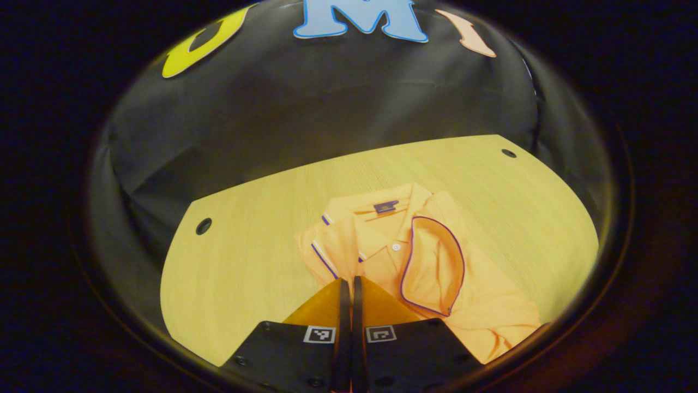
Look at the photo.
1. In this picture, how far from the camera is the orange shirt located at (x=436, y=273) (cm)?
Approximately 15.8 centimetres
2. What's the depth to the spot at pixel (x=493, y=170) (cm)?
Approximately 30.1 centimetres
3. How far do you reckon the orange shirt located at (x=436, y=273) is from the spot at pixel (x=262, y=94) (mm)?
Approximately 469 millimetres
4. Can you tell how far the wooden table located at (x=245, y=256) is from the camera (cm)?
Approximately 23.0 centimetres
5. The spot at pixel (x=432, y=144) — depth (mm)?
Approximately 421 millimetres
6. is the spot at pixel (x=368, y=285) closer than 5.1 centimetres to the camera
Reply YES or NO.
NO
